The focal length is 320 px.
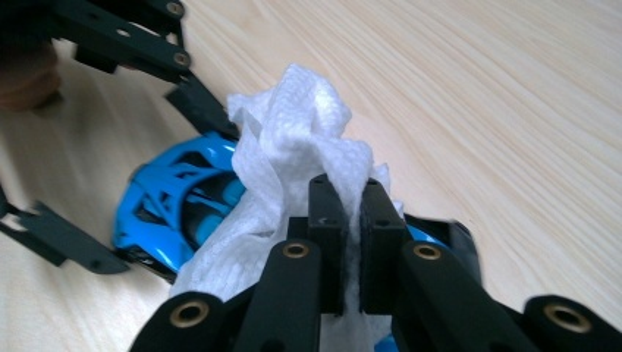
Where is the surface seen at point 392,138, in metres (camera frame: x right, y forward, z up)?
(0.048, 0.185, 0.022)

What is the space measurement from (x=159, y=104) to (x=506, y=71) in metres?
0.23

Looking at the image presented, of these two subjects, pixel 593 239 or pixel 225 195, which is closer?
pixel 225 195

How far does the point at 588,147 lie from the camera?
19.3cm

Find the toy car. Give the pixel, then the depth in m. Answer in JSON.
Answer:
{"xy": [184, 198], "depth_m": 0.131}

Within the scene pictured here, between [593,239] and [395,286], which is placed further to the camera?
[593,239]

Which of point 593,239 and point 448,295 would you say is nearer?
point 448,295

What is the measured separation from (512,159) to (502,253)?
61 mm

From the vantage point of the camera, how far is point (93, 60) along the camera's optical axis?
5.38 inches

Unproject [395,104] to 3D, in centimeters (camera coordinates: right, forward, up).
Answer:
(5.3, 19.9, 4.5)

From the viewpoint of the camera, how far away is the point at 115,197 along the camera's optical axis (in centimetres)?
15.4

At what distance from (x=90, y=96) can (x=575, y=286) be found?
0.27 metres

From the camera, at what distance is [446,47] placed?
231 mm

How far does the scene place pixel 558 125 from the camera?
201mm

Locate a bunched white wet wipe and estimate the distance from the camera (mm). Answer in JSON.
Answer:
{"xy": [297, 138], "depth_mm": 99}

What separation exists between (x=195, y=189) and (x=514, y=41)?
0.26 m

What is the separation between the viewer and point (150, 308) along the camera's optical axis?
0.430 ft

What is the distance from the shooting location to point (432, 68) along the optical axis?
8.60 inches

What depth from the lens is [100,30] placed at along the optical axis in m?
0.12
